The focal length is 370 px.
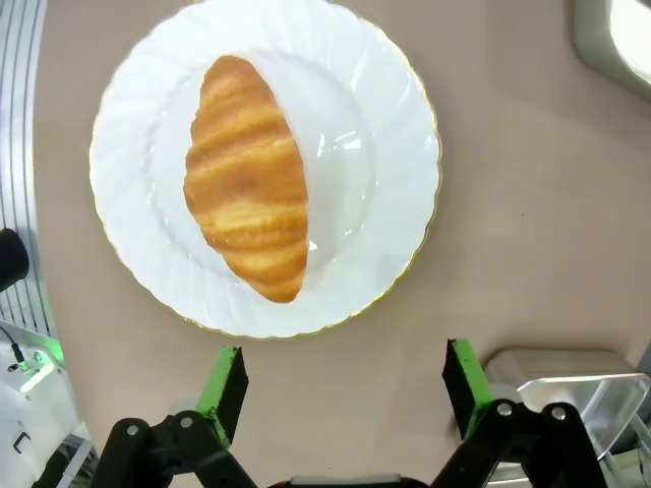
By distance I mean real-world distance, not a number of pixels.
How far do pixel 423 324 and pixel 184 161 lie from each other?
0.199 m

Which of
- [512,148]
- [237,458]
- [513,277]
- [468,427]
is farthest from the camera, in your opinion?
[237,458]

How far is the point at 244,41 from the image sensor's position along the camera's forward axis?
186 mm

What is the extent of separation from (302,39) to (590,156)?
211 millimetres

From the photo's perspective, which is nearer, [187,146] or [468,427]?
[468,427]

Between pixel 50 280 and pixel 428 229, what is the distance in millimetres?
312

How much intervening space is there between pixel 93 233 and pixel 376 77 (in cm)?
22.8

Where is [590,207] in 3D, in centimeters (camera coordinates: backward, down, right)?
(-22.3, -3.2, 19.7)

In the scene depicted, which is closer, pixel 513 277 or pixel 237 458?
pixel 513 277

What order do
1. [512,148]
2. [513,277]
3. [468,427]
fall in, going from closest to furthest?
[468,427]
[512,148]
[513,277]

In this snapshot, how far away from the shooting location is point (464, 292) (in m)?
0.248

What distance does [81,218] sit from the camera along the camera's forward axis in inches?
9.33

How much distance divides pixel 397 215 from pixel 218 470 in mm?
177

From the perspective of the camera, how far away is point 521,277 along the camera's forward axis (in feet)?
0.797

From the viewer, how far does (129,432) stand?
8.1cm

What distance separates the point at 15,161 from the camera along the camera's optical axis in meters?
0.364

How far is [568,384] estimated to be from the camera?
28.1cm

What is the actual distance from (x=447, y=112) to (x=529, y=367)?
7.28 inches

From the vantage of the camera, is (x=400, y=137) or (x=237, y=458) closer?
(x=400, y=137)

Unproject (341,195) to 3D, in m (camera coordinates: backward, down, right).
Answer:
(-0.220, -0.033, 0.009)

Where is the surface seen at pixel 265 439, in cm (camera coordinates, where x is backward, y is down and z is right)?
(-30.4, 17.3, -5.5)

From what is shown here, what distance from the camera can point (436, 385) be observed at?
278 mm

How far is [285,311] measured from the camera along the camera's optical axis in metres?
0.242
